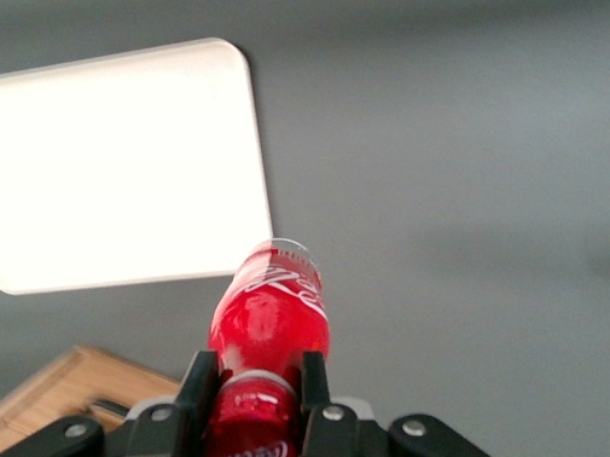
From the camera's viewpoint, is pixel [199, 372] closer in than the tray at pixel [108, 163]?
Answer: yes
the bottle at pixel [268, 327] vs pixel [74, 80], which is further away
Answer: pixel [74, 80]
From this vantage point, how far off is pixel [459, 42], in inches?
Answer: 19.8 inches
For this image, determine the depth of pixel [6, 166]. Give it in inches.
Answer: 21.8 inches
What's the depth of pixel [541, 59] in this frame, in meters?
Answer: 0.503 meters
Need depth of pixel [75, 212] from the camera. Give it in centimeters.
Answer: 56.2 centimeters
